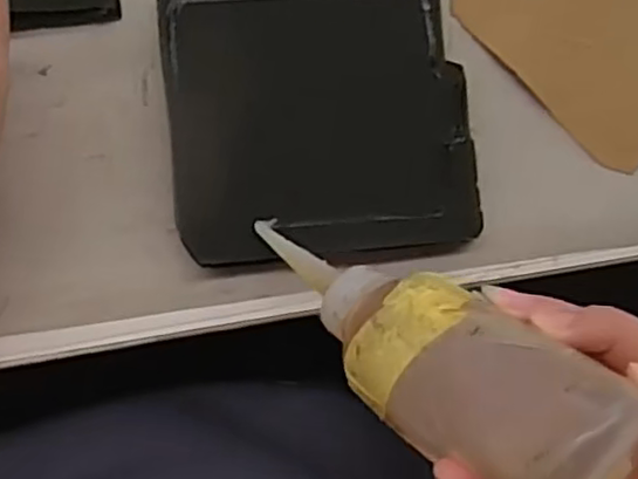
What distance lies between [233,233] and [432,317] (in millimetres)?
120

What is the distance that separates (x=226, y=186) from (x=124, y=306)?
7.2 cm

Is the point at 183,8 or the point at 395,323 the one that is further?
the point at 183,8

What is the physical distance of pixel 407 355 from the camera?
257 mm

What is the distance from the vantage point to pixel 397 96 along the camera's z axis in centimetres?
35.3

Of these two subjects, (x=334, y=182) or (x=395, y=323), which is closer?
(x=395, y=323)

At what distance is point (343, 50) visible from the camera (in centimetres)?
35.0

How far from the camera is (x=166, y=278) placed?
352 mm

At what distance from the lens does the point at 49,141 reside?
1.125ft

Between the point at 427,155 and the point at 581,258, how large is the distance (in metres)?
0.097

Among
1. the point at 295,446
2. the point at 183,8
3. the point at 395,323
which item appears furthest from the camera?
the point at 183,8

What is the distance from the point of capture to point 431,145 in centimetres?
35.6

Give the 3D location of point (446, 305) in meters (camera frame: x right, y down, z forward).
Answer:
(0.044, 0.023, 0.264)

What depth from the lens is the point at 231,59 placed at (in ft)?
1.119

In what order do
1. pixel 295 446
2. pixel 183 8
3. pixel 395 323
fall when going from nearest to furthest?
pixel 395 323, pixel 295 446, pixel 183 8

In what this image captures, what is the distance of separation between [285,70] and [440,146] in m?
0.079

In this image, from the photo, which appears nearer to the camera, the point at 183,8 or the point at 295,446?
the point at 295,446

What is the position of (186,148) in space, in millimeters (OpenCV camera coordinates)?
(-60, -41, 343)

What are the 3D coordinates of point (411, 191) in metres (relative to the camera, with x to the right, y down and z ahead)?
(0.042, -0.022, 0.356)

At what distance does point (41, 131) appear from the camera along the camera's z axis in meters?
0.342

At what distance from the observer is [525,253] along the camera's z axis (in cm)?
37.8

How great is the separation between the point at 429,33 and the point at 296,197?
3.80 inches
